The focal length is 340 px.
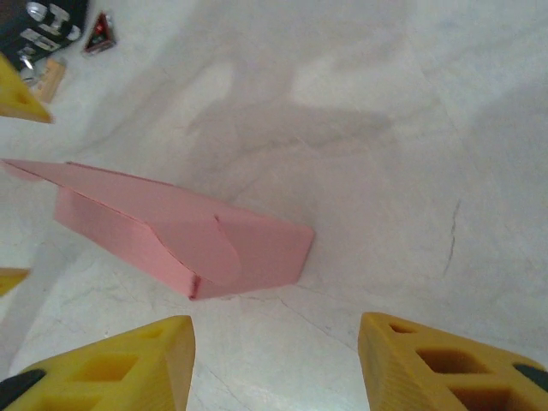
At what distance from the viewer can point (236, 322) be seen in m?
0.263

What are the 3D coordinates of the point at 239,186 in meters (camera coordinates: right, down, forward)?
(-0.026, -0.017, 0.285)

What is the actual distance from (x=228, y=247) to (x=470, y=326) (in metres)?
0.142

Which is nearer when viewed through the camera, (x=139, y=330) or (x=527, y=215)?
(x=139, y=330)

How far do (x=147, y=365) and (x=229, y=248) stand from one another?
0.087 m

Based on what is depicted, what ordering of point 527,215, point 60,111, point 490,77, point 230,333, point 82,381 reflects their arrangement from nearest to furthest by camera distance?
point 82,381
point 527,215
point 490,77
point 230,333
point 60,111

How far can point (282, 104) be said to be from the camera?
27.8cm

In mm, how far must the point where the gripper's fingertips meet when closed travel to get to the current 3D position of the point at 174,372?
29

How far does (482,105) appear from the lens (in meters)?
0.201

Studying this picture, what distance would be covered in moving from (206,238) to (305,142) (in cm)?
14.2

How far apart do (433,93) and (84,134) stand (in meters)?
0.407

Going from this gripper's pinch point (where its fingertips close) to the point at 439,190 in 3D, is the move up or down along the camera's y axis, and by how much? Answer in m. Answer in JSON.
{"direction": "up", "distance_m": 0.045}

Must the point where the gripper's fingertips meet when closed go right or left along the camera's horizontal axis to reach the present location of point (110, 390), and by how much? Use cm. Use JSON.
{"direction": "left", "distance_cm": 2.9}

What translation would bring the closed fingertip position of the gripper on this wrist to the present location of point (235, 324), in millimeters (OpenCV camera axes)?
(-29, 57, 170)

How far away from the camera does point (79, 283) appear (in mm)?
379

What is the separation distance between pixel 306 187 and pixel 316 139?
0.121ft

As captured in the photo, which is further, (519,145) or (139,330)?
(519,145)

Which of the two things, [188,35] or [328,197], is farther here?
[188,35]

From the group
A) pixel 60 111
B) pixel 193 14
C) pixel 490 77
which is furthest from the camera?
pixel 60 111

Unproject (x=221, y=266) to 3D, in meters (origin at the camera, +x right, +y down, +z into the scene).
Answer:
(-0.020, 0.025, 0.140)

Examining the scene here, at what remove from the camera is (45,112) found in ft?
0.530

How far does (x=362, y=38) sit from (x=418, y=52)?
0.044 meters

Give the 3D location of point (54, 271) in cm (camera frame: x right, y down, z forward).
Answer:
(-26.5, 7.9, 41.1)

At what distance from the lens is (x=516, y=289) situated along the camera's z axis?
17.7cm

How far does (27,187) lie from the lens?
1.594ft

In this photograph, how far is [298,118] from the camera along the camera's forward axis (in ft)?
0.876

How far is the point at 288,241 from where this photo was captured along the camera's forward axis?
0.212m
